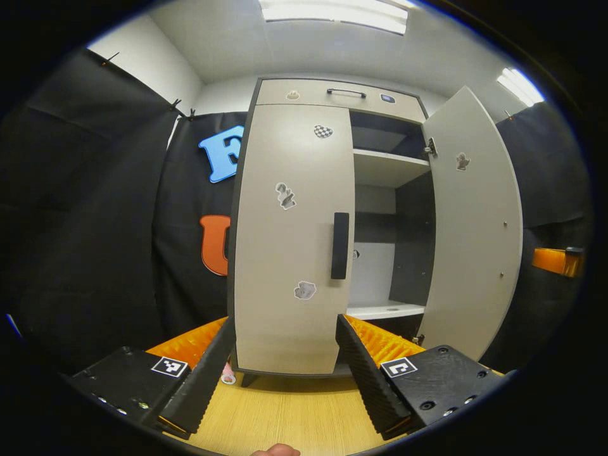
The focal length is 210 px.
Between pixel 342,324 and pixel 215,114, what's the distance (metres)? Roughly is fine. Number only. 1.23
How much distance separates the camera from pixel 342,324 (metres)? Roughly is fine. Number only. 0.13
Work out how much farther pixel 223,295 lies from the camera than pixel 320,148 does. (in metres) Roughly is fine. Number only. 0.50
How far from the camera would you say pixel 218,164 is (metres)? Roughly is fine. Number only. 0.91
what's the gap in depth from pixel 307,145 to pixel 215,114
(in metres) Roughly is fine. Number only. 0.48
